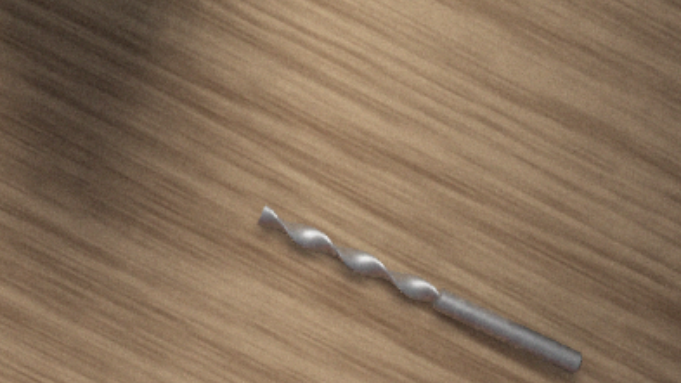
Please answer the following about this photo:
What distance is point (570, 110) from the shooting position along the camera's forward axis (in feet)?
0.528

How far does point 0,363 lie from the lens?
0.585 ft

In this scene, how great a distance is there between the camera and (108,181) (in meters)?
0.169

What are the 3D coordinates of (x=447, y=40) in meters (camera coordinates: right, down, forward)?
(0.019, -0.027, 0.160)

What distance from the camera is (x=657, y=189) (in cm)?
16.3

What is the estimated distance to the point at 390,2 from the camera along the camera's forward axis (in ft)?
0.522

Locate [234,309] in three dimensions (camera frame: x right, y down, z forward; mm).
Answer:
(-20, 23, 173)

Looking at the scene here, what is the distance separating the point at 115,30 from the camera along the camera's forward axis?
0.535 feet

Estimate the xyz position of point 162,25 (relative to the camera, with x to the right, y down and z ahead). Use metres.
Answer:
(-0.032, -0.030, 0.162)

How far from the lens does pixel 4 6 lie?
0.163m

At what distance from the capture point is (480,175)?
16.5cm

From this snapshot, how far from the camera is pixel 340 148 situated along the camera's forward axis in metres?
0.165
